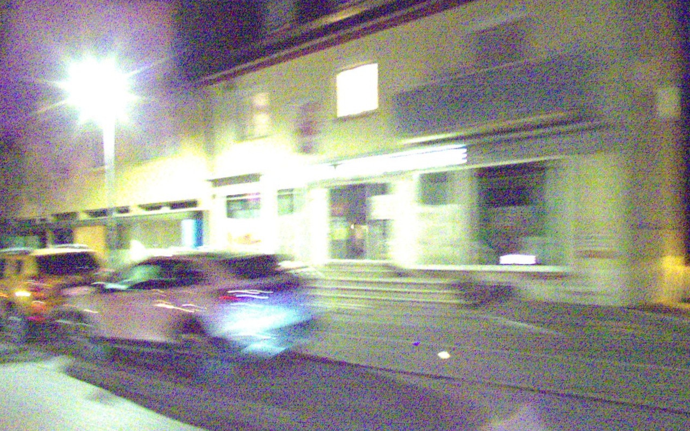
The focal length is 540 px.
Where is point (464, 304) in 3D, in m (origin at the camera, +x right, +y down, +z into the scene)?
(2.36, 1.74, 10.82)

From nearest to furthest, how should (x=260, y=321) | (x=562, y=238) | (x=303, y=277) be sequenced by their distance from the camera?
(x=260, y=321), (x=303, y=277), (x=562, y=238)

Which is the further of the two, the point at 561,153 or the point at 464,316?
the point at 561,153

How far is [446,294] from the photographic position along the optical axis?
11303 millimetres

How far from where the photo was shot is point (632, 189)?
1213 centimetres

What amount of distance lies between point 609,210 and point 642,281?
313cm

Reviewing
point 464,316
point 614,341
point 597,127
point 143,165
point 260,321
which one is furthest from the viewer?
point 143,165

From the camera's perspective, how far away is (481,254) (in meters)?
12.8

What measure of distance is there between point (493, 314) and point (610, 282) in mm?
2917

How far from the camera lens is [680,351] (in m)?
6.61

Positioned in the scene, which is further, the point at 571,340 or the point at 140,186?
the point at 140,186

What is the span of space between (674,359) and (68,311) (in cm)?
796

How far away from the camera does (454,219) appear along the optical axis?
12736 millimetres

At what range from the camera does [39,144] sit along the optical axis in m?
26.2

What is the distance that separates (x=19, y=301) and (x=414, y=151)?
902 cm

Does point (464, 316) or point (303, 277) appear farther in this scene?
point (464, 316)

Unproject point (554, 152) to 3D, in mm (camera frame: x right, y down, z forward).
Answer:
(4234, -1223, 11439)

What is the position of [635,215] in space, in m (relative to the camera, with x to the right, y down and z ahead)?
(6.34, 0.02, 12.35)

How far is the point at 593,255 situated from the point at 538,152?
2.31 meters

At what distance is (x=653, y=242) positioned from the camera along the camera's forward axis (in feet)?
46.8

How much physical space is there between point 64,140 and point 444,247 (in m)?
19.8

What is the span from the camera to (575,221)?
37.3 ft

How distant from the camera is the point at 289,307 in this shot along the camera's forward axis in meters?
6.24
